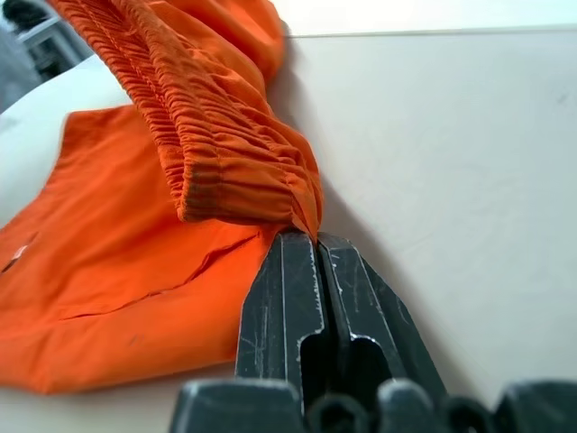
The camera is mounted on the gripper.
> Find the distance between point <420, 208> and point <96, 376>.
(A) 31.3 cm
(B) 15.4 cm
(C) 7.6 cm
(B) 15.4 cm
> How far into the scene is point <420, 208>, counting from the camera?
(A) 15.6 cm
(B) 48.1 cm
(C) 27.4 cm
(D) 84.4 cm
(A) 15.6 cm
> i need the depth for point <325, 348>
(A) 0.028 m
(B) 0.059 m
(B) 0.059 m
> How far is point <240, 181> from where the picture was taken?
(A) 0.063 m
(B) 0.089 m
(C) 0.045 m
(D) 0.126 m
(B) 0.089 m
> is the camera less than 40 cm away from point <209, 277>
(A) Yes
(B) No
(A) Yes
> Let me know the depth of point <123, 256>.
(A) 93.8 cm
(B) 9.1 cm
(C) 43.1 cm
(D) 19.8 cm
(D) 19.8 cm
